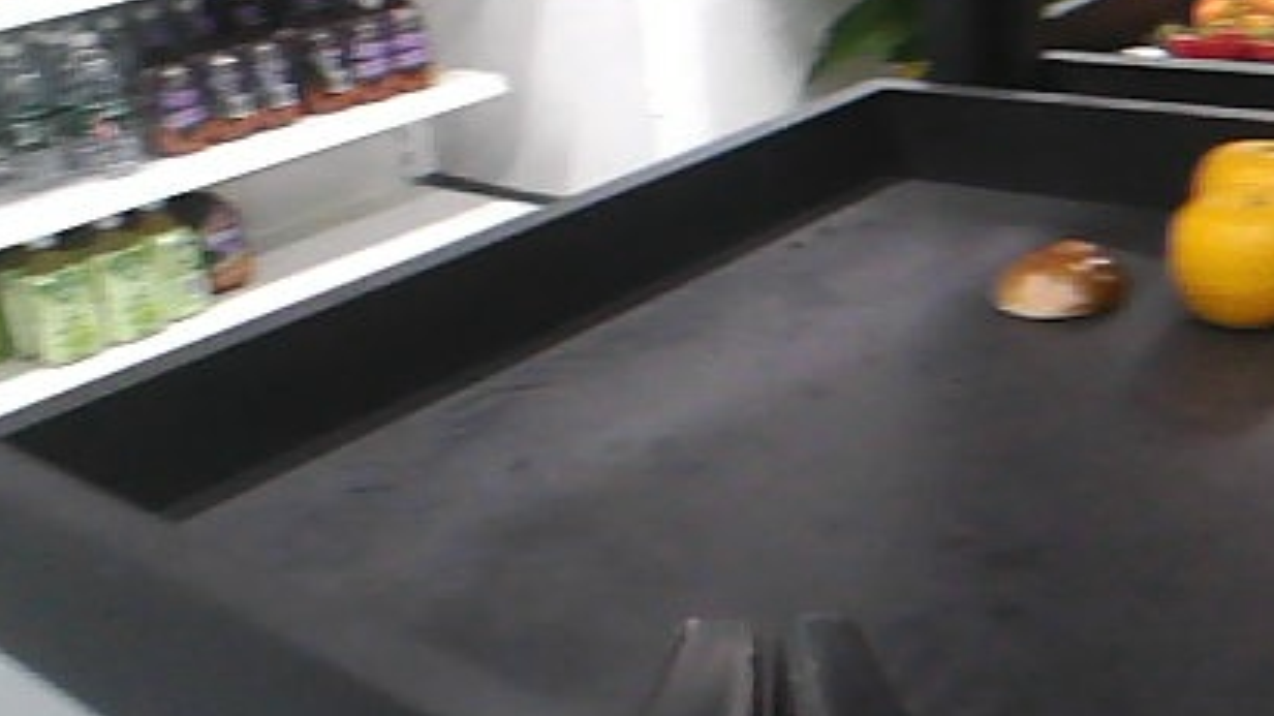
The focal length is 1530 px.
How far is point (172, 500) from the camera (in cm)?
74.6
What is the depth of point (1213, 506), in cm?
67.1
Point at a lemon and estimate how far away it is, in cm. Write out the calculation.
Position in the image: (1247, 246)
Opposite edges: (1250, 187), (1250, 327)
Span in pixels = 327 - 187 = 140 px
Real span ≈ 7.7 cm
Distance = focal length × real span / span in pixels = 1530 × 7.7 / 140 = 84.2 cm
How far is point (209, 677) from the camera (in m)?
0.561
